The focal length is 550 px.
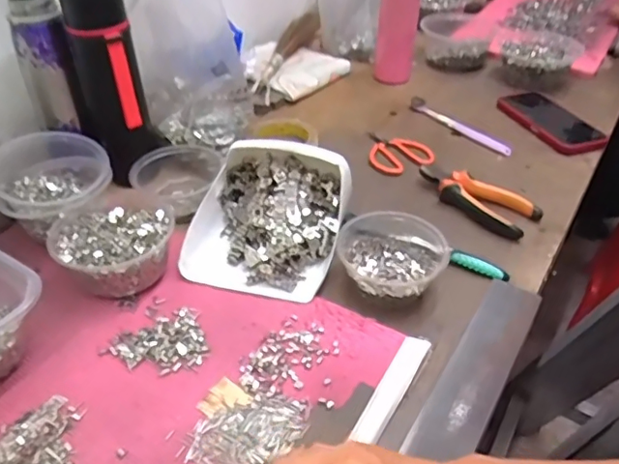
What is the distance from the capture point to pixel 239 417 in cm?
43.4

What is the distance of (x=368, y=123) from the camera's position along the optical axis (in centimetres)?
85.6

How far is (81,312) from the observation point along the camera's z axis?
1.733 ft

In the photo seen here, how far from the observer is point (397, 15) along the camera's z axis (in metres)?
0.889

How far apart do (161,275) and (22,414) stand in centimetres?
17.5

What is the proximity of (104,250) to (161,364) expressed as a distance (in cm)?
12.1

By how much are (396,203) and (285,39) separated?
43.3 cm

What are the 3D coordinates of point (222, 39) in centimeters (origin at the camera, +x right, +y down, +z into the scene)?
(-10.7, -23.9, 67.8)

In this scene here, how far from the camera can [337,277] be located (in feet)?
1.802

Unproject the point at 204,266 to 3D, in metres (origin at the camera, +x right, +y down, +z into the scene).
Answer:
(-0.108, 0.035, 0.560)

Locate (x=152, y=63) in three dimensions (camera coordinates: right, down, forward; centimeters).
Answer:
(-19.9, -21.4, 69.1)

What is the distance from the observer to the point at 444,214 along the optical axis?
0.656 meters

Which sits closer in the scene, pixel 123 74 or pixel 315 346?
pixel 315 346

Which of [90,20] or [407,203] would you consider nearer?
[90,20]

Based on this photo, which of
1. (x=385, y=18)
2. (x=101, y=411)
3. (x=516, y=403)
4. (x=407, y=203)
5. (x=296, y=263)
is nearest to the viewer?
(x=101, y=411)

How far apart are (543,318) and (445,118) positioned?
873 mm

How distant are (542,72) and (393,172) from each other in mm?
380

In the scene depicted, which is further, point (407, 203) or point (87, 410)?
point (407, 203)

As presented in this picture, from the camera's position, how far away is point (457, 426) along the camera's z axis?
0.440 meters

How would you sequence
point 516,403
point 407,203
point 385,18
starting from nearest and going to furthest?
point 407,203 < point 385,18 < point 516,403

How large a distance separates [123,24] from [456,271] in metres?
0.441

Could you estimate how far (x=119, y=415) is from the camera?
17.26 inches

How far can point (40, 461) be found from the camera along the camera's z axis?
40.3cm
